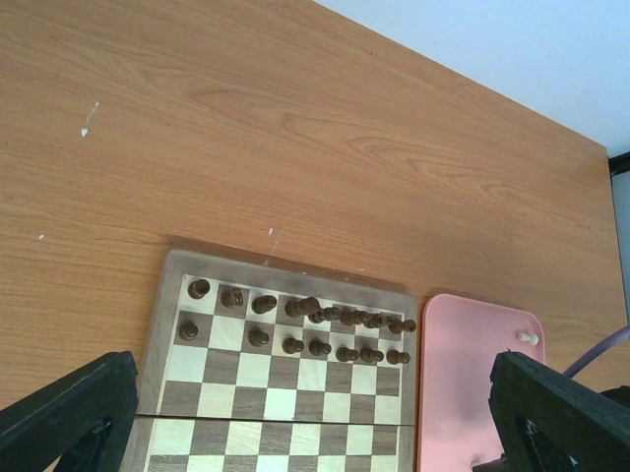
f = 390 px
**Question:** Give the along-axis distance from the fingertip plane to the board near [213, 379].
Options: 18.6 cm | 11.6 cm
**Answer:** 18.6 cm

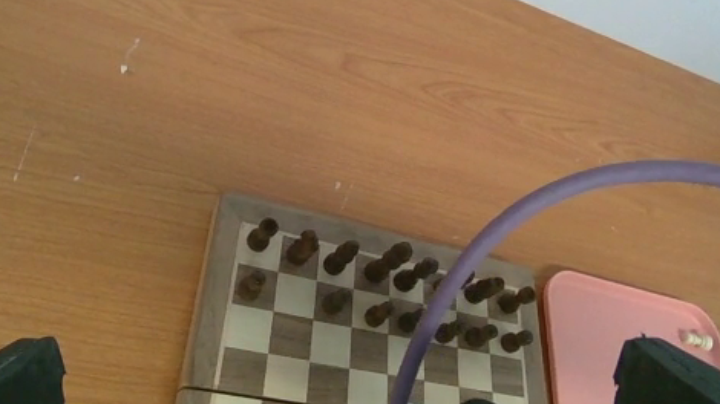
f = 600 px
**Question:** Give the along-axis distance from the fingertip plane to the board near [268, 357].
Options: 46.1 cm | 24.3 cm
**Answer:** 24.3 cm

